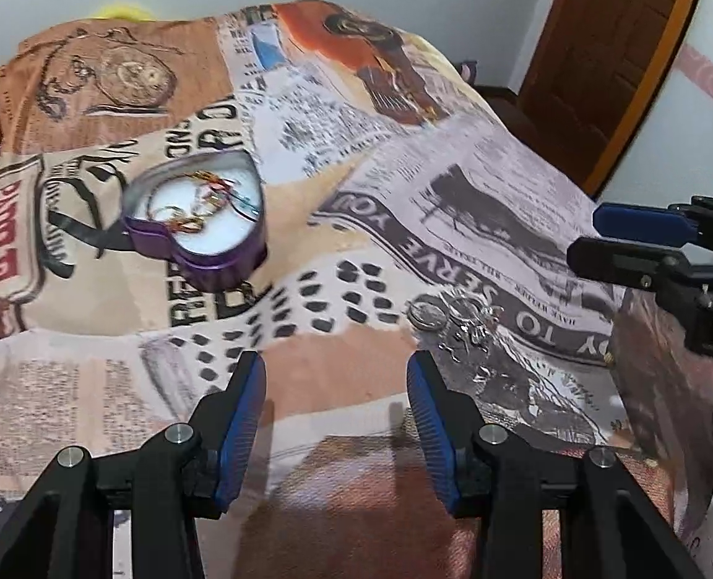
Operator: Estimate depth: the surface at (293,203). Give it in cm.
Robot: about 27.2 centimeters
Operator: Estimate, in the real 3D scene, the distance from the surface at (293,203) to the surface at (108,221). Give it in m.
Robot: about 0.141 meters
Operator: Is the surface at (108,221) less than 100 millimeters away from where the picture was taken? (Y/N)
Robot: N
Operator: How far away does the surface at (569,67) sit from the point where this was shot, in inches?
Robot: about 59.8 inches
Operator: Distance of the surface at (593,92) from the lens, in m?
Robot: about 1.443 meters
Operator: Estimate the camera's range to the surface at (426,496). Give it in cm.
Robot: about 12.7 centimeters
